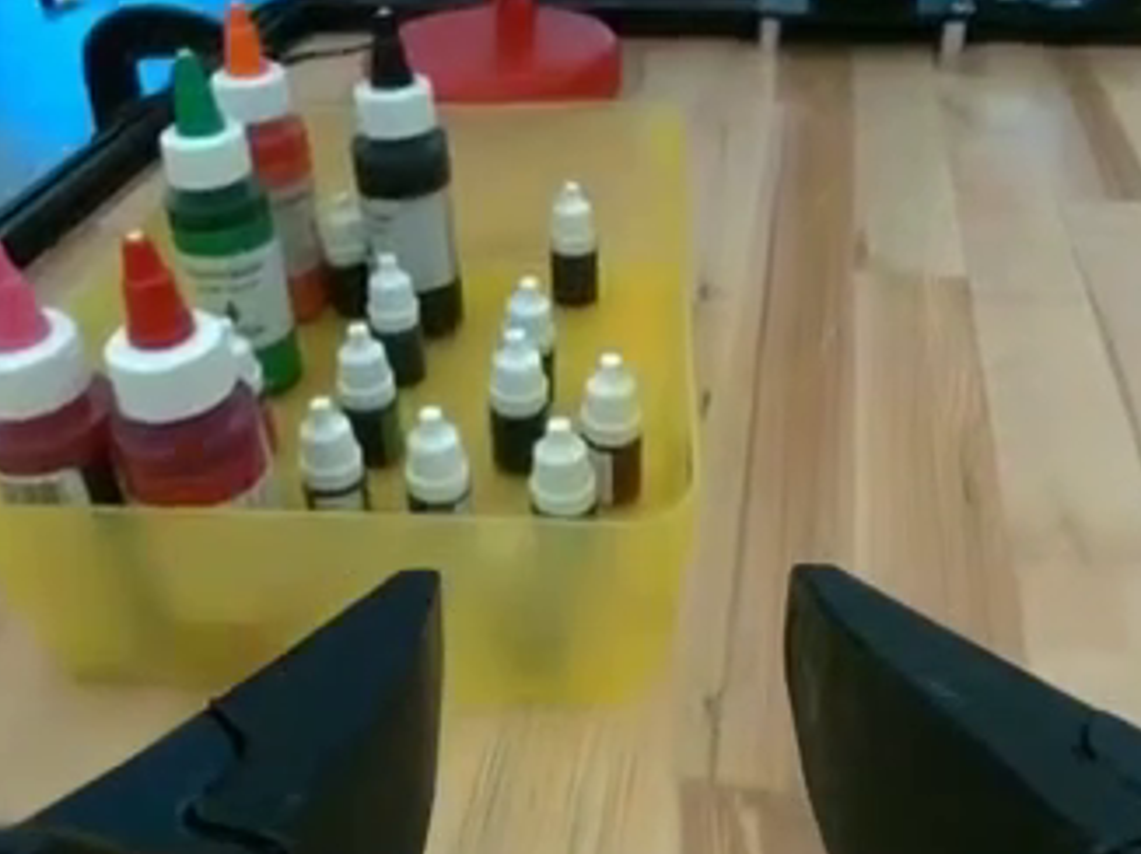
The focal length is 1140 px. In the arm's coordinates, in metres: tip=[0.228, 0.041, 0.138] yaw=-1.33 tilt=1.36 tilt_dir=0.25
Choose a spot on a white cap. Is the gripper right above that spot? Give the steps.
White cap: pixel (26, 383)
Going straight down, the gripper lands: below the image
Error right in the image ~ -0.122 m
Error up in the image ~ 0.136 m
Image right, in the arm's axes = (cos(yaw), sin(yaw)) = (cos(-1.33), sin(-1.33)) = (0.238, -0.971)
Image up, in the arm's axes = (-sin(yaw), cos(yaw)) = (0.971, 0.238)
Move = error right * image right + error up * image up = -0.122 * (0.238, -0.971) + 0.136 * (0.971, 0.238) = (0.103, 0.151) m
Goal = tip + move = (0.228, 0.041) + (0.103, 0.151) = (0.331, 0.192) m
Distance to move = sqrt(0.103**2 + 0.151**2) = 0.183 m
Lined up (within 0.02 m)? 0.183 >= 0.02, so no
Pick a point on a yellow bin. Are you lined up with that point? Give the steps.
Yellow bin: pixel (166, 593)
Going straight down, the gripper lands: below the image
Error right in the image ~ -0.099 m
Error up in the image ~ 0.124 m
Image right, in the arm's axes = (cos(yaw), sin(yaw)) = (cos(-1.33), sin(-1.33)) = (0.238, -0.971)
Image up, in the arm's axes = (-sin(yaw), cos(yaw)) = (0.971, 0.238)
Move = error right * image right + error up * image up = -0.099 * (0.238, -0.971) + 0.124 * (0.971, 0.238) = (0.097, 0.126) m
Goal = tip + move = (0.228, 0.041) + (0.097, 0.126) = (0.325, 0.167) m
Distance to move = sqrt(0.097**2 + 0.126**2) = 0.159 m
Lined up (within 0.02 m)? 0.159 >= 0.02, so no
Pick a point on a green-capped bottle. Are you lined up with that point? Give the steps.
Green-capped bottle: pixel (218, 208)
Going straight down, the gripper lands: below the image
Error right in the image ~ -0.109 m
Error up in the image ~ 0.261 m
Image right, in the arm's axes = (cos(yaw), sin(yaw)) = (cos(-1.33), sin(-1.33)) = (0.238, -0.971)
Image up, in the arm's axes = (-sin(yaw), cos(yaw)) = (0.971, 0.238)
Move = error right * image right + error up * image up = -0.109 * (0.238, -0.971) + 0.261 * (0.971, 0.238) = (0.227, 0.168) m
Goal = tip + move = (0.228, 0.041) + (0.227, 0.168) = (0.455, 0.209) m
Distance to move = sqrt(0.227**2 + 0.168**2) = 0.282 m
Lined up (within 0.02 m)? 0.282 >= 0.02, so no
